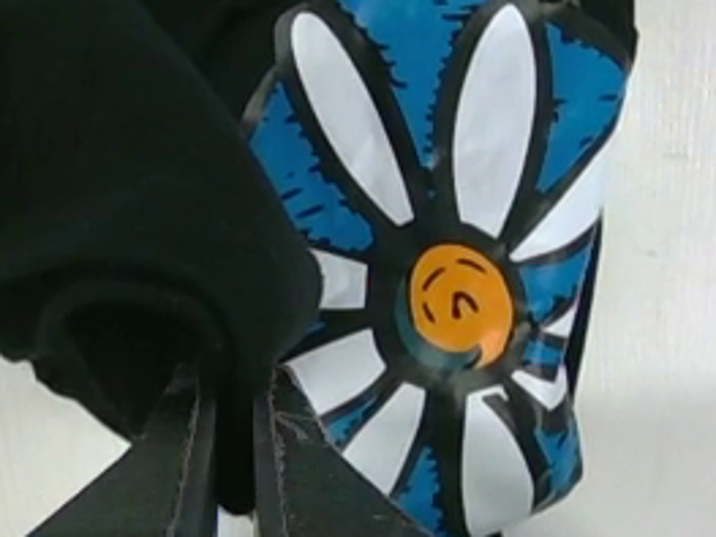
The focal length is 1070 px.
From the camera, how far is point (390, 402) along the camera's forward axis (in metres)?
0.392

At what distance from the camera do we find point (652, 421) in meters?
0.504

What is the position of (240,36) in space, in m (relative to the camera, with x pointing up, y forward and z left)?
(0.084, 0.386, 0.043)

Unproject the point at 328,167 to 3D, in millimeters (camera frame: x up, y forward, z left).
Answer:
(37, 390, 12)

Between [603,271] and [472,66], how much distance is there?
0.137m

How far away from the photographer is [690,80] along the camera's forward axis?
47.0cm

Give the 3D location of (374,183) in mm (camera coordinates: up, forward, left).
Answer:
(30, 389, -5)

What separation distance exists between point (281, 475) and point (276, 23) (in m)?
0.303

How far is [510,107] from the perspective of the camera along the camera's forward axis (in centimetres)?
38.6

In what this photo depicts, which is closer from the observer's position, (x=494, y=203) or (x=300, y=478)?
(x=300, y=478)

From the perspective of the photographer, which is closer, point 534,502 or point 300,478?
point 300,478

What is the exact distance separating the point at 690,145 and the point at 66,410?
0.948 ft

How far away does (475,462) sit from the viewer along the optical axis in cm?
40.3

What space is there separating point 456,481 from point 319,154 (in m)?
0.133

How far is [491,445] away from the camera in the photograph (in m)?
0.399

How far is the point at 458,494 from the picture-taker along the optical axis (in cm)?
41.1

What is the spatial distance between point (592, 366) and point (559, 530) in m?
0.080

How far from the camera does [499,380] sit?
39.0cm

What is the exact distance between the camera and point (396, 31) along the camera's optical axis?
1.258 feet

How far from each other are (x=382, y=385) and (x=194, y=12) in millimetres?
150
